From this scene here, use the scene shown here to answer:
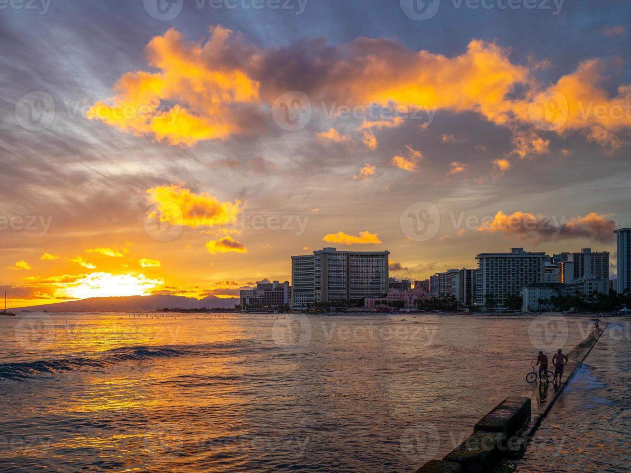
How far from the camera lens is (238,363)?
39544mm

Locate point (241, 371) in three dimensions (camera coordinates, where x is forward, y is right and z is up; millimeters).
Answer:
(34496, -4904, -8936)

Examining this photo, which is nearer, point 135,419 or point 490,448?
point 490,448

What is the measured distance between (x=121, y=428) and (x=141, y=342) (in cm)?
5185

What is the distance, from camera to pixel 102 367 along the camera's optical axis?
40048 mm

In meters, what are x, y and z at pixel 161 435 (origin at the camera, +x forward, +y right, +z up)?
(17.53, -5.14, -6.66)

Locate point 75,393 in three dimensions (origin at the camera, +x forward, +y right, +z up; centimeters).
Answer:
(2712, -1241, -813)

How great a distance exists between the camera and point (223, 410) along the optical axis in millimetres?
21208

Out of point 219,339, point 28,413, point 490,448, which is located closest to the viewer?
point 490,448

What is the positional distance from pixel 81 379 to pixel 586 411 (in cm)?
2830

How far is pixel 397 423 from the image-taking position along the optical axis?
1846 cm

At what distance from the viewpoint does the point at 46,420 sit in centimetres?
2049

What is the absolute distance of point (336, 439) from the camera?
16.5 m

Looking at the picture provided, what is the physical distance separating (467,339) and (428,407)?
48.9 meters

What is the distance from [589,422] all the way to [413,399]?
25.0 ft

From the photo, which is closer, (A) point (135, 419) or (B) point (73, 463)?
(B) point (73, 463)

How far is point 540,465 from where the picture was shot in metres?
12.5

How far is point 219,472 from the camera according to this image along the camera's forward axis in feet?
44.7

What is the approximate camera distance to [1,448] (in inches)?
636

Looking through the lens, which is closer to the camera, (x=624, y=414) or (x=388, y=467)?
(x=388, y=467)

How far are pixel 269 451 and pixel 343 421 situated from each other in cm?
438

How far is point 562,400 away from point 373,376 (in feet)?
38.5

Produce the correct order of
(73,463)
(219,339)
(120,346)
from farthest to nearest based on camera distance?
(219,339)
(120,346)
(73,463)
